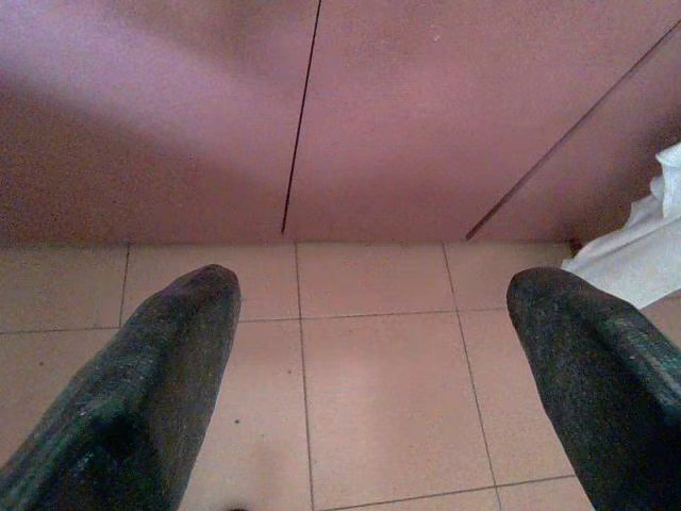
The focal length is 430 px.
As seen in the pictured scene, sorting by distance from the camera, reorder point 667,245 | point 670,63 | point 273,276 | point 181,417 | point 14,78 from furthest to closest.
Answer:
point 273,276
point 667,245
point 670,63
point 14,78
point 181,417

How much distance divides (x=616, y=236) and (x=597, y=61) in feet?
1.01

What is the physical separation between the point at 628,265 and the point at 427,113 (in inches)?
16.60

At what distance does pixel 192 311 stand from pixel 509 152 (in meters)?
0.59

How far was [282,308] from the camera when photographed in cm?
78.7

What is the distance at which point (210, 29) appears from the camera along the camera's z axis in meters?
0.37

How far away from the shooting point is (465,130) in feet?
1.73

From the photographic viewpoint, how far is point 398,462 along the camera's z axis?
712mm

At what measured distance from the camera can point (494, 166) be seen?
2.016 ft

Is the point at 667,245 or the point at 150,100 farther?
the point at 667,245

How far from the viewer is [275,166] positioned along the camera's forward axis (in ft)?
1.85

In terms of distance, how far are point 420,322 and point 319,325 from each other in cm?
19.6

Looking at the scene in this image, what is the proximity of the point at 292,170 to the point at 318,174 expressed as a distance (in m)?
0.04

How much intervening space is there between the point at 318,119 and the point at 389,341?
457 mm

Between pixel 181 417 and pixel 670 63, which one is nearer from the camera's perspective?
pixel 181 417

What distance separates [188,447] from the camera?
7.3 centimetres

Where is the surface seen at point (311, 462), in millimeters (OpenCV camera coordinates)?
(-46, 342, 690)

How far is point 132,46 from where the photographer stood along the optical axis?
14.78 inches

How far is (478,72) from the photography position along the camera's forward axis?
1.456 feet

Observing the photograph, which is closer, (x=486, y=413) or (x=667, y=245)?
(x=667, y=245)

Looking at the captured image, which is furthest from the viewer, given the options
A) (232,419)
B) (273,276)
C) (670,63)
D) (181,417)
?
(273,276)

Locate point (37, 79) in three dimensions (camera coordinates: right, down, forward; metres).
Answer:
(-0.283, -0.161, 0.399)

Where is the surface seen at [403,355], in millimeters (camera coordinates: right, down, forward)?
(118, 192, 787)
